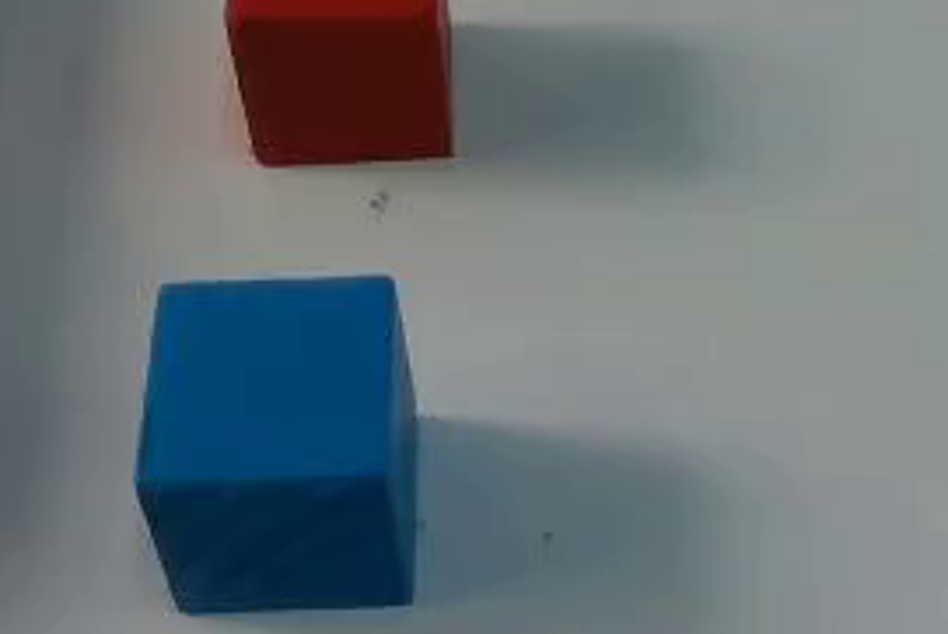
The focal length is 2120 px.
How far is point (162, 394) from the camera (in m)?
0.43
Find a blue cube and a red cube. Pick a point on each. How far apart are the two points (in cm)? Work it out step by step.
Blue cube: at (278, 439), depth ~ 41.9 cm
Red cube: at (344, 19), depth ~ 49.7 cm
Offset in the image plane ~ 9.1 cm
Depth offset = 49.7 - 41.9 = 7.8 cm
Distance = sqrt(offset in the image plane**2 + depth offset**2) = sqrt(9.1**2 + 7.8**2) = 12.0 cm
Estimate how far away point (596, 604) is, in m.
0.45
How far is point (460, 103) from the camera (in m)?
0.55
